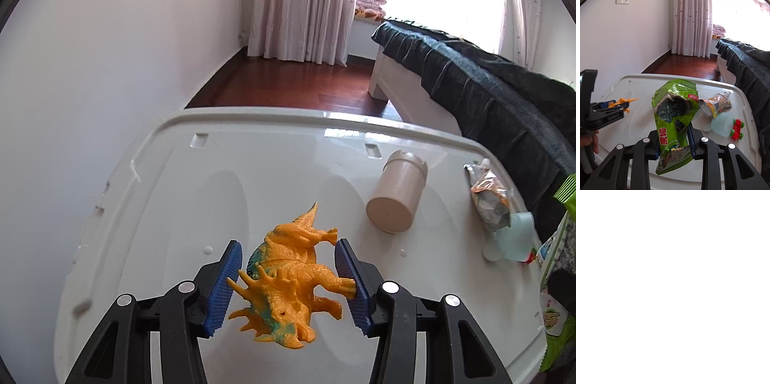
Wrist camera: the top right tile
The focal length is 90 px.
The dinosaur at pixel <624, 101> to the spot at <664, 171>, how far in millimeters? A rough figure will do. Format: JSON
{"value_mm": 200}
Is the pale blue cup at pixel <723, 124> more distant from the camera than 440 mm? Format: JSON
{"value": false}
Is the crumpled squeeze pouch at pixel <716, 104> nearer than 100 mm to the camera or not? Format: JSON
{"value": false}
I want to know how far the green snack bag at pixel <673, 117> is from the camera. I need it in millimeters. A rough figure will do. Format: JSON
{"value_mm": 87}
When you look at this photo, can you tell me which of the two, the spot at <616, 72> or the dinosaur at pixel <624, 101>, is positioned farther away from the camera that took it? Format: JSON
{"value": "spot at <616, 72>"}
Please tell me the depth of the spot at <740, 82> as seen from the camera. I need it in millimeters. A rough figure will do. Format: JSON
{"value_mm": 390}
